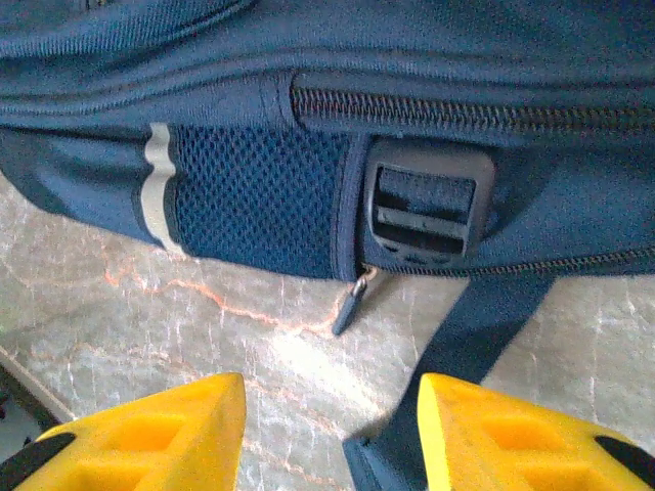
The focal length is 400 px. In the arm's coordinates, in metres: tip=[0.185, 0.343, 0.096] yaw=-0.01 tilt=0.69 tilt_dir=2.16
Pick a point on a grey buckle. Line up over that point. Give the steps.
Grey buckle: at (430, 205)
Spot straight below the gripper: (412, 345)
Gap right in the picture ≈ 0.021 m
Gap up in the picture ≈ 0.046 m
Picture right, in the arm's axes = (cos(yaw), sin(yaw)) = (cos(-0.01), sin(-0.01)) = (1.000, -0.010)
Picture up, in the arm's axes = (-sin(yaw), cos(yaw)) = (0.010, 1.000)
Move = gap right · picture right + gap up · picture up = 0.021 · (1.000, -0.010) + 0.046 · (0.010, 1.000) = (0.021, 0.046) m
Target = tip + move = (0.185, 0.343) + (0.021, 0.046) = (0.206, 0.389) m
Distance to move = √(0.021² + 0.046²) = 0.051 m
Lined up before the move (within 0.02 m)? 0.051 ≥ 0.02, so no
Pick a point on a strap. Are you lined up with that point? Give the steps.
Strap: at (481, 339)
Spot straight below the gripper: (412, 345)
Gap right in the picture ≈ 0.028 m
Gap up in the picture ≈ 0.004 m
Picture right, in the arm's axes = (cos(yaw), sin(yaw)) = (cos(-0.01), sin(-0.01)) = (1.000, -0.010)
Picture up, in the arm's axes = (-sin(yaw), cos(yaw)) = (0.010, 1.000)
Move = gap right · picture right + gap up · picture up = 0.028 · (1.000, -0.010) + 0.004 · (0.010, 1.000) = (0.028, 0.004) m
Target = tip + move = (0.185, 0.343) + (0.028, 0.004) = (0.213, 0.347) m
Distance to move = √(0.028² + 0.004²) = 0.028 m
Lined up (within 0.02 m)? 0.028 ≥ 0.02, so no
